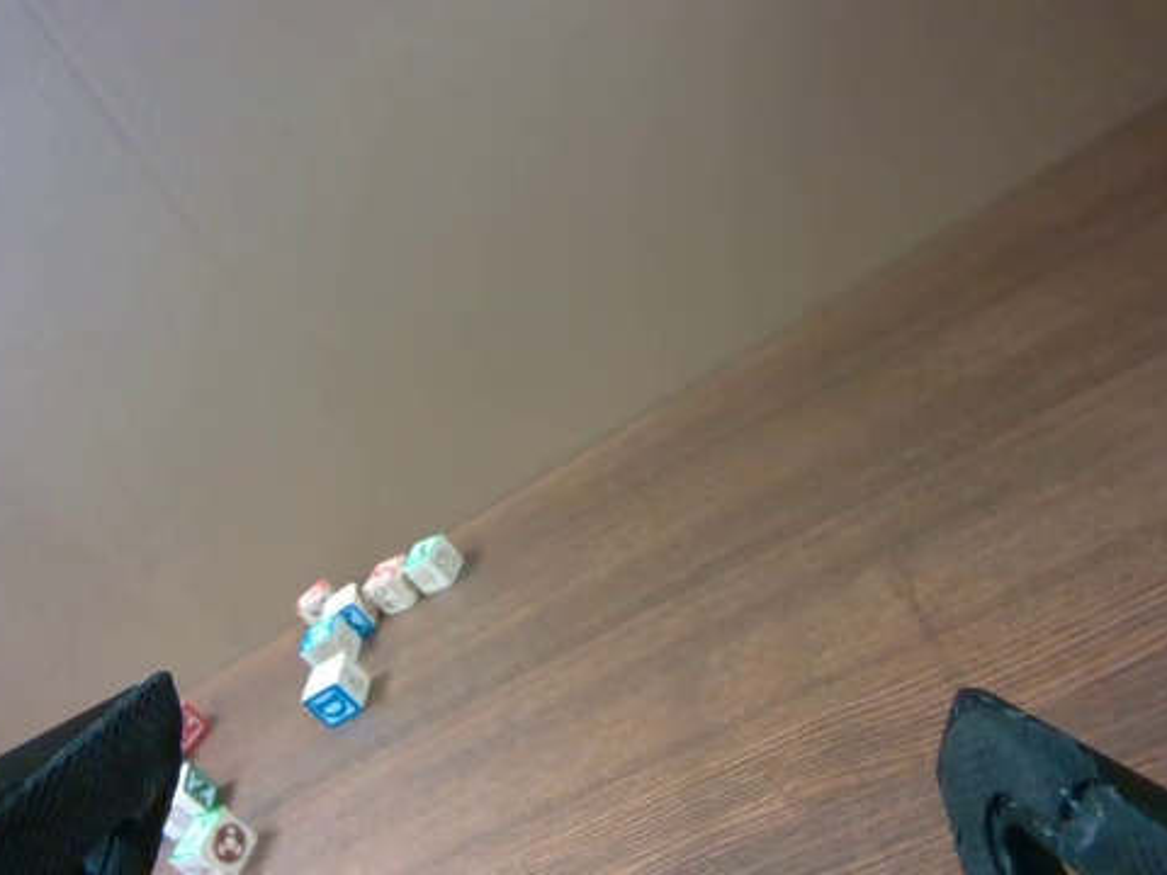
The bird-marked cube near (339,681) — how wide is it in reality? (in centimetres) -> roughly 4.3 cm
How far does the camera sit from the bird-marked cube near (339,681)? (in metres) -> roughly 0.517 m
